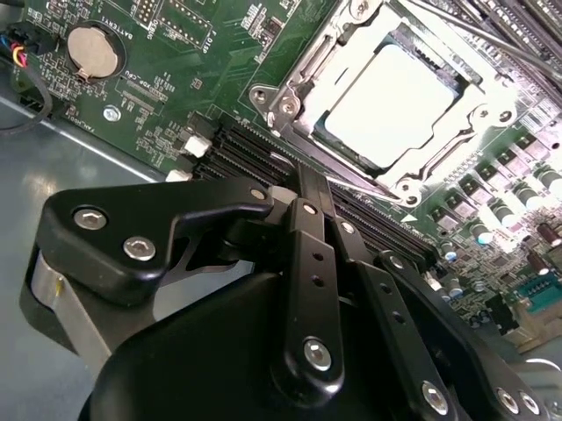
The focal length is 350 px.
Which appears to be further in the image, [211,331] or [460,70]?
[460,70]

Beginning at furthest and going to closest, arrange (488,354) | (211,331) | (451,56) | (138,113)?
(138,113), (451,56), (488,354), (211,331)

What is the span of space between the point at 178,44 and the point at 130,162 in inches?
2.47

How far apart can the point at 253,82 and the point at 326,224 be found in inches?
2.81

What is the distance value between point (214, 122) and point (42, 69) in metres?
0.081

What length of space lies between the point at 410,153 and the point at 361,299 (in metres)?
0.093

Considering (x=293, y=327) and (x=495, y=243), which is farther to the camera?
(x=495, y=243)

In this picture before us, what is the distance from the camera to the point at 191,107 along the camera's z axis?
15.8 centimetres

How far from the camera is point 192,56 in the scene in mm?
145

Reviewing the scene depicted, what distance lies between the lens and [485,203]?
0.181 metres

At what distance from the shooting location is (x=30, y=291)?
78 mm

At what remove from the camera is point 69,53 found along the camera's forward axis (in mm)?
142

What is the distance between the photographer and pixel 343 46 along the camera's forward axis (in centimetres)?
13.3

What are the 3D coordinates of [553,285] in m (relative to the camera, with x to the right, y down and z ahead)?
(0.161, 0.045, 0.203)

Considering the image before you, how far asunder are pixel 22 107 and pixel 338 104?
0.139 metres

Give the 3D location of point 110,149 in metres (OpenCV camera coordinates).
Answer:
(-0.083, -0.029, 0.170)

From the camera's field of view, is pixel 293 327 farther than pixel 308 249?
No

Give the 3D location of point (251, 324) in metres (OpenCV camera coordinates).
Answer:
(-0.006, 0.024, 0.071)

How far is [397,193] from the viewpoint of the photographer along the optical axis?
0.173 metres

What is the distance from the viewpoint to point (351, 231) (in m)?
0.124

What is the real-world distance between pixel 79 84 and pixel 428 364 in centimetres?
17.0

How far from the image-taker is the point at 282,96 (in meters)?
0.148

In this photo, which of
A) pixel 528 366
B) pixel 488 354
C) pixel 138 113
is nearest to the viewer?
pixel 488 354
